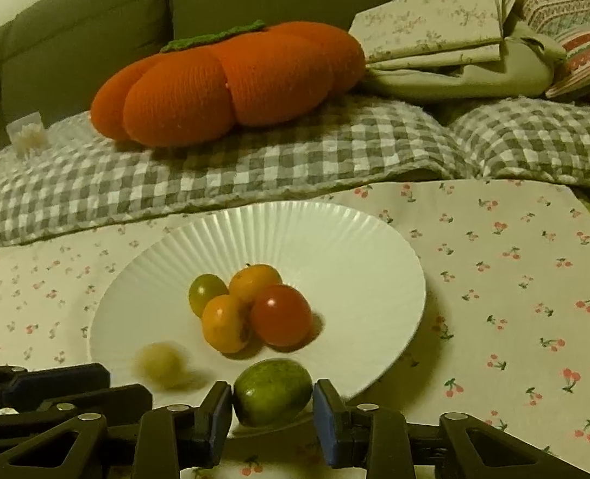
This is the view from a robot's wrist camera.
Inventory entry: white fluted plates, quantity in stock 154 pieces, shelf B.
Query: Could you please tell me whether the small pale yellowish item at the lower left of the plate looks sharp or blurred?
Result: Blurred
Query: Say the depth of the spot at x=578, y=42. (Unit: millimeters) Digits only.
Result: 399
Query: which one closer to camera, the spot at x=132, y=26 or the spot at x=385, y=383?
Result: spot at x=385, y=383
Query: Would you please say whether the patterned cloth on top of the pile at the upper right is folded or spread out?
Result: Folded
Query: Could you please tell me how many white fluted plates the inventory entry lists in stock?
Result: The inventory entry lists 154 pieces in stock.
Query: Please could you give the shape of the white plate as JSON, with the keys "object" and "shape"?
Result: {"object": "white plate", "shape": "round"}
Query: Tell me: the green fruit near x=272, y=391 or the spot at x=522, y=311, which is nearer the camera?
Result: green fruit near x=272, y=391
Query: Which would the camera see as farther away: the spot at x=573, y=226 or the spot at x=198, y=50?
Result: spot at x=198, y=50
